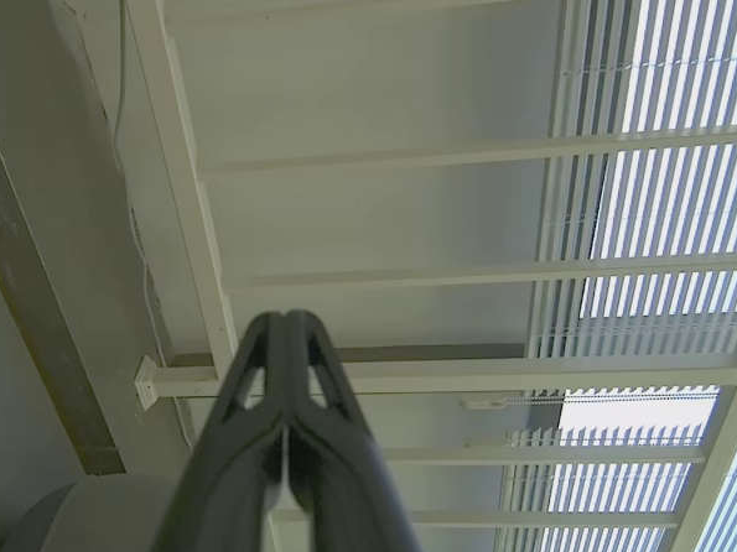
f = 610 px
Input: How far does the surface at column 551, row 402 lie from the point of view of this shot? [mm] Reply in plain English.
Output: 1137 millimetres.
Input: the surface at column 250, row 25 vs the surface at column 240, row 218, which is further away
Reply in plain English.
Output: I'd go with the surface at column 240, row 218.
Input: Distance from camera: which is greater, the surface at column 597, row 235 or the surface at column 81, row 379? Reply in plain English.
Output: The surface at column 597, row 235 is further.
